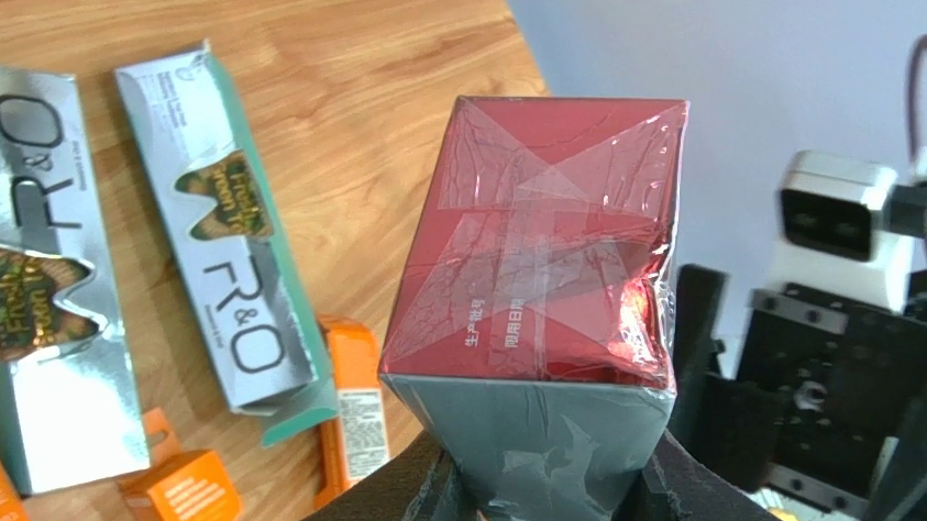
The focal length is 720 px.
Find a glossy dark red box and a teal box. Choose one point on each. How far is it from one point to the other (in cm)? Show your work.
Glossy dark red box: at (534, 300), depth ≈ 8.9 cm
Teal box: at (207, 177), depth ≈ 37.4 cm
Difference across the image ≈ 19.3 cm
Depth difference = 37.4 - 8.9 = 28.5 cm
Distance = sqrt(difference across the image^2 + depth difference^2) = sqrt(19.3^2 + 28.5^2) = 34.4 cm
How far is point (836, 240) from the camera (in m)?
0.30
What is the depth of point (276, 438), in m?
0.39
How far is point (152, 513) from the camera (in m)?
0.33
